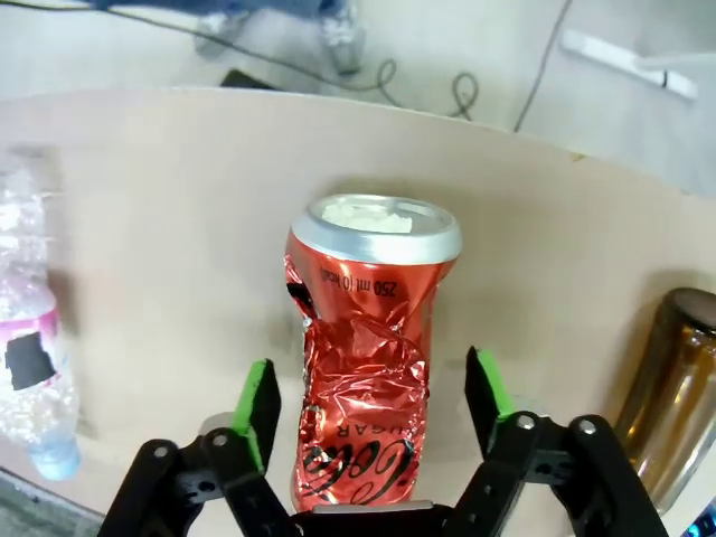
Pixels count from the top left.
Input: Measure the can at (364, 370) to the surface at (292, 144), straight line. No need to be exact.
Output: About 77mm.
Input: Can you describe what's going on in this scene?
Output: A black gripper with green pads on its fingers is positioned around a crumpled red drink container on a pale, curved table. A clear plastic bottle lies at the left and a brown glass object is at the right. Beyond the table edge, cables run across a light floor.
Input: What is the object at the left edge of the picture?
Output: It is a clear, crumpled plastic bottle.
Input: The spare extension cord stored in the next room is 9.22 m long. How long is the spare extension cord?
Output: 9.22 m
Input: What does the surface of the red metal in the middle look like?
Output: It is shiny, dented and creased, with dark lettering printed on it.
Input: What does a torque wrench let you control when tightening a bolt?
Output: It lets you control how much twisting force is applied to the bolt.
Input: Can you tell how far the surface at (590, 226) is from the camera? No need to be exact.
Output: About 137mm.
